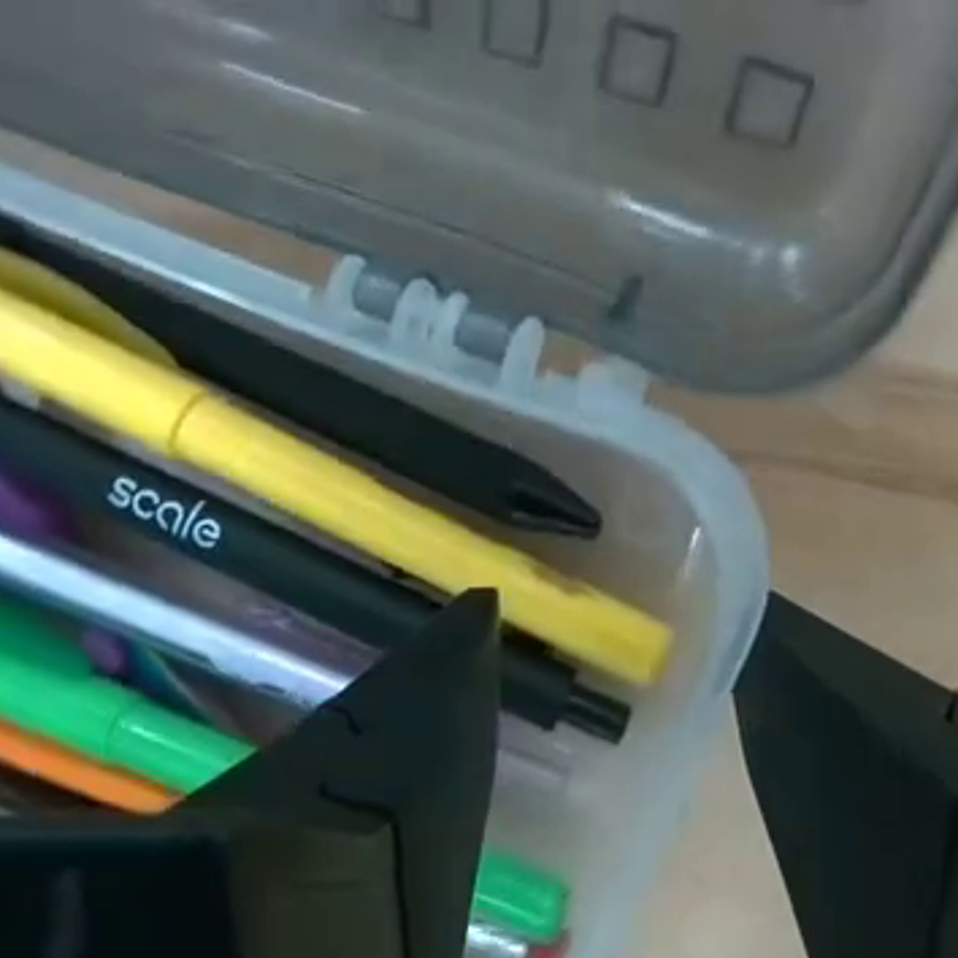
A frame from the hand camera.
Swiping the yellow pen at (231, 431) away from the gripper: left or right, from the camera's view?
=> left
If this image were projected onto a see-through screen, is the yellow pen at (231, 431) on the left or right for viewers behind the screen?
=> right
